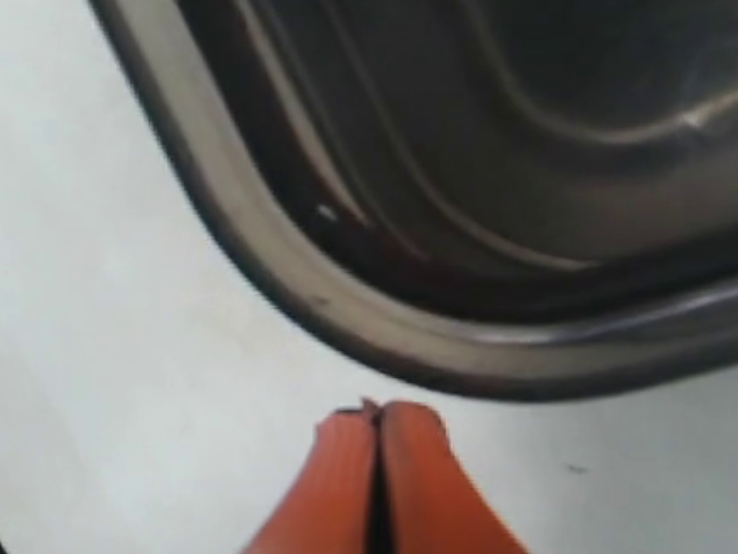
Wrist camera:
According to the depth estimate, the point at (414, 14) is 0.163 meters from the camera.
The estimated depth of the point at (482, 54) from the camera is 0.162 meters.
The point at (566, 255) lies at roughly 0.171 meters from the camera.
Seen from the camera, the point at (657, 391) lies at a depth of 0.175 meters.
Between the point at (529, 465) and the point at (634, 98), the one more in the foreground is the point at (634, 98).
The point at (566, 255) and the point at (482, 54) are 0.045 meters apart.
